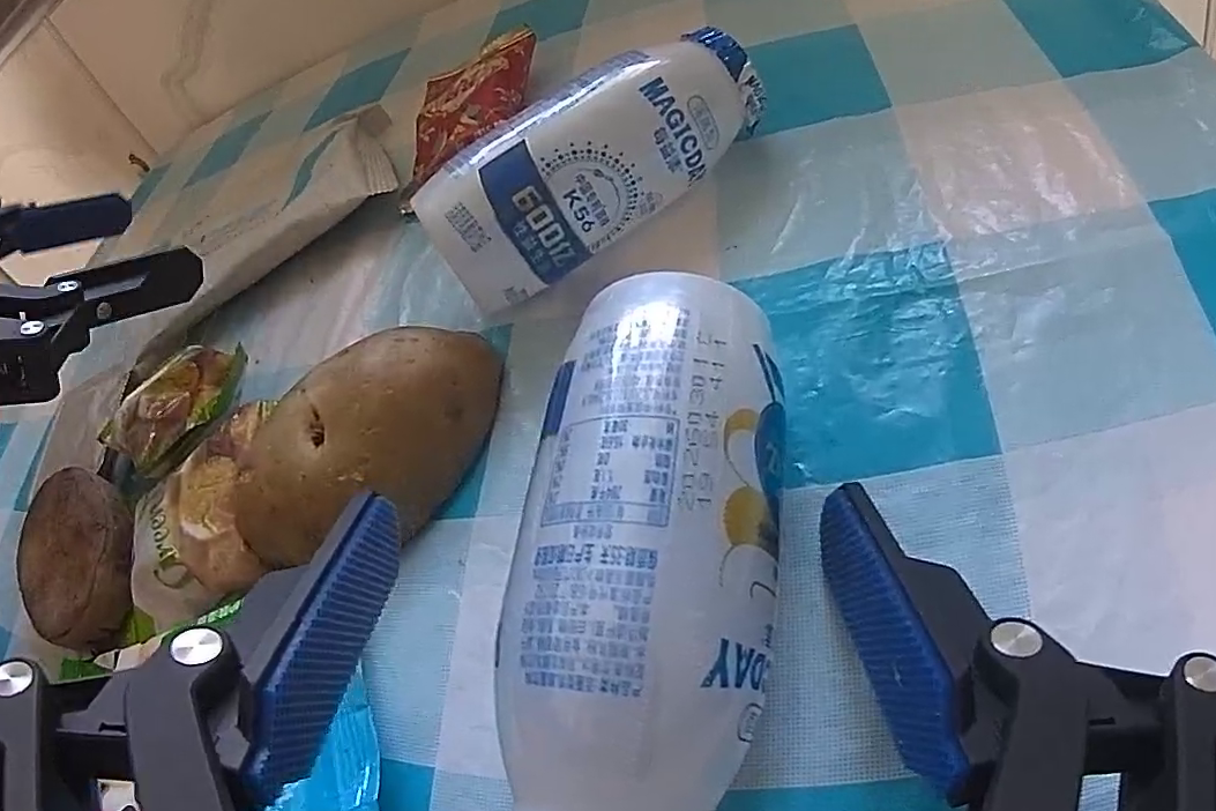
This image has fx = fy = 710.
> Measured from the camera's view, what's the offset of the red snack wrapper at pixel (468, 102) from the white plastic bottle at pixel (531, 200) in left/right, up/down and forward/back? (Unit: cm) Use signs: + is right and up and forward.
-3.4, 5.1, 8.3
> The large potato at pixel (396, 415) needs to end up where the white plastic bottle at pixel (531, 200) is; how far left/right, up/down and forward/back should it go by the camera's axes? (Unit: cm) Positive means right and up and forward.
3.0, 5.0, 1.1
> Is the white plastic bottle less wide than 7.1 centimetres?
yes
